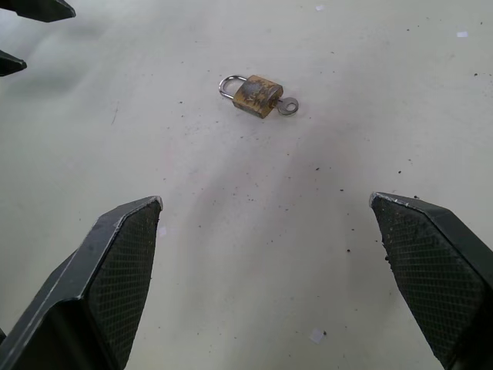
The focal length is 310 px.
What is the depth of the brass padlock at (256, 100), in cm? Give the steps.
True span ≈ 2.1 cm
Opposite edges: (252, 113), (265, 79)
Span in the image = √((265 − 252)² + (113 − 79)²) = 36 px
Depth = focal length × true span ÷ span in the image = 310 × 2.1 ÷ 36 = 18.1 cm
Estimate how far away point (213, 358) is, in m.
0.119
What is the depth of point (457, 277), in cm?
6.3
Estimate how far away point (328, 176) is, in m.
0.140
